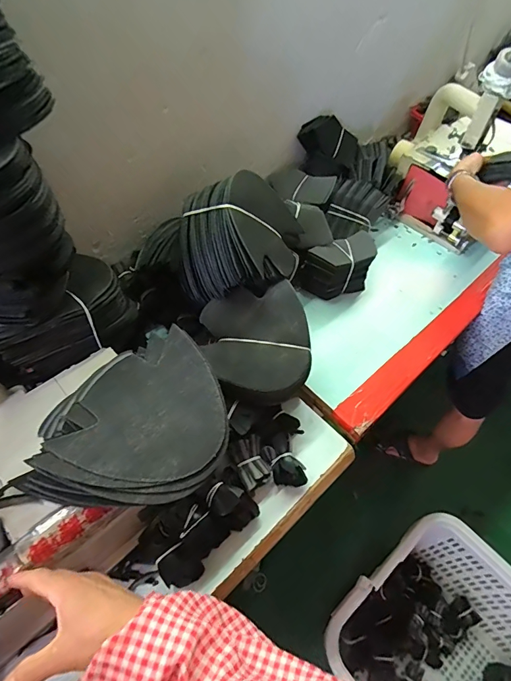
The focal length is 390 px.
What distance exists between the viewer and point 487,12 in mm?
1079

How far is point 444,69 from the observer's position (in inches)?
44.37

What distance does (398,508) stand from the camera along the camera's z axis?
1.281 metres

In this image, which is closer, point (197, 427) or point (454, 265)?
point (197, 427)

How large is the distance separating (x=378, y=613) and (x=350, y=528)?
252 mm

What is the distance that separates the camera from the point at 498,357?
0.862m

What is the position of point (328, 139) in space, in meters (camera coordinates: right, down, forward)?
(0.169, -0.462, 0.896)

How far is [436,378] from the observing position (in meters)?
1.436

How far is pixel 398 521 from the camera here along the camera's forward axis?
4.073 feet

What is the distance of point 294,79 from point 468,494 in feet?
4.247

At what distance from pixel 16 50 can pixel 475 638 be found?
5.021ft

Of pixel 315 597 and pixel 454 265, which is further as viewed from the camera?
pixel 315 597

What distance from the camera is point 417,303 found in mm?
823

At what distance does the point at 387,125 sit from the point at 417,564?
1278 millimetres

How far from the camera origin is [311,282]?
0.799 meters

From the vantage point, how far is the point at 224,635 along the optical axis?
1.060 ft

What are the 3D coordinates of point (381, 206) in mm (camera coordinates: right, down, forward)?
(284, -302, 877)

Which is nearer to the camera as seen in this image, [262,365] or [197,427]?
[197,427]

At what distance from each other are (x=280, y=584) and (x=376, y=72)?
145.4cm

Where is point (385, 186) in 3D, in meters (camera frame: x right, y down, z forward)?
(0.301, -0.357, 0.900)

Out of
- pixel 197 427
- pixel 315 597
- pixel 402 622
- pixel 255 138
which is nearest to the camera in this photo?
pixel 197 427

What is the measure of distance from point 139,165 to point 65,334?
34.5cm

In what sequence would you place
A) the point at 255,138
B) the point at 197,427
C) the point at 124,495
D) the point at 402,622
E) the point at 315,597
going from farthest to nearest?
the point at 315,597 > the point at 402,622 > the point at 255,138 > the point at 197,427 > the point at 124,495
